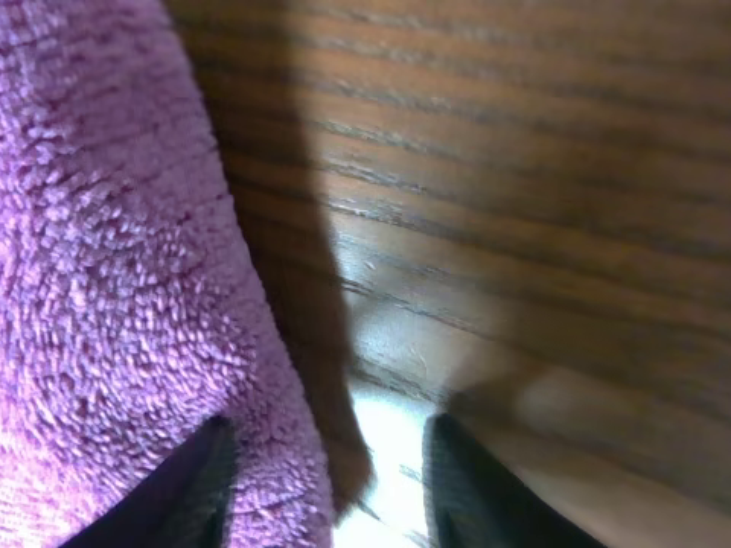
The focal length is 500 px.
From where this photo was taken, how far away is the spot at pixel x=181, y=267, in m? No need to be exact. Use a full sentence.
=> The spot at pixel x=181, y=267 has a depth from the camera of 0.08 m.
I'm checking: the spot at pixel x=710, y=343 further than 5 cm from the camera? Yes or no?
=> yes
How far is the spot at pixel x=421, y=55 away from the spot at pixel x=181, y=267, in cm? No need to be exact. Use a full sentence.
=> Between the spot at pixel x=421, y=55 and the spot at pixel x=181, y=267, the distance is 5 cm.
